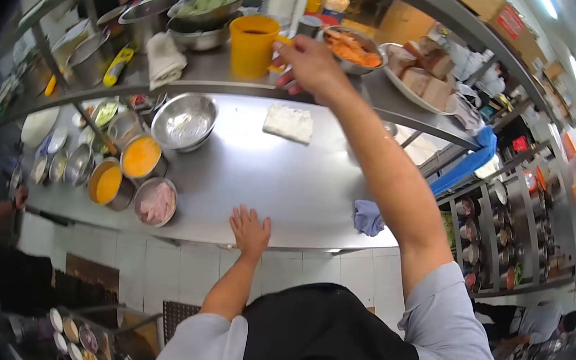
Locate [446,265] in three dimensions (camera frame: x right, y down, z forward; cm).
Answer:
(21.1, 11.3, 22.0)

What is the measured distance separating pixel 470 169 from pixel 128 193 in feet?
4.07

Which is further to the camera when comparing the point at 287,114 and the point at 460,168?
the point at 287,114

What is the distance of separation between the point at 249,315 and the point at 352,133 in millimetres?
346

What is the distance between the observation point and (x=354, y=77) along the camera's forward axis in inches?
17.76

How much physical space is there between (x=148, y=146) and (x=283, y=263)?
47.86 inches

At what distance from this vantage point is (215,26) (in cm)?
33.1

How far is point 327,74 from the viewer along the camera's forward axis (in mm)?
274

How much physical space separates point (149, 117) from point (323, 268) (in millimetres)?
1594

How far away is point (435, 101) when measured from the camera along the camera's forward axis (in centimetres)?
38.2

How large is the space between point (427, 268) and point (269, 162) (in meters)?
0.74

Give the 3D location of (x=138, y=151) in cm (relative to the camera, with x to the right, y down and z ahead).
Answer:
(-54.5, -11.2, 65.7)

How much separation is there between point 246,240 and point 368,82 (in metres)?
0.57

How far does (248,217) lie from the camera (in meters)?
0.72

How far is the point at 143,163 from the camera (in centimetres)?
63.8

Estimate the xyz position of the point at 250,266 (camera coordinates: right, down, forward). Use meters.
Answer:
(-0.111, 0.249, 0.597)

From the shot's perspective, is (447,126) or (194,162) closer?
(447,126)

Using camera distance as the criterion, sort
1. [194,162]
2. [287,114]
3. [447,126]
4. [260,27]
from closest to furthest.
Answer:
[260,27]
[447,126]
[194,162]
[287,114]

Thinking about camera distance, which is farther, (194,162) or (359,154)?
(194,162)

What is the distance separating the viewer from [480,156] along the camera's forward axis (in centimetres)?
49.2

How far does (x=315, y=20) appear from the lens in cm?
39.0

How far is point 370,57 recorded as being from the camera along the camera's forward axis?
41.3cm

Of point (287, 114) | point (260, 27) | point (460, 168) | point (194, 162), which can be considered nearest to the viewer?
point (260, 27)
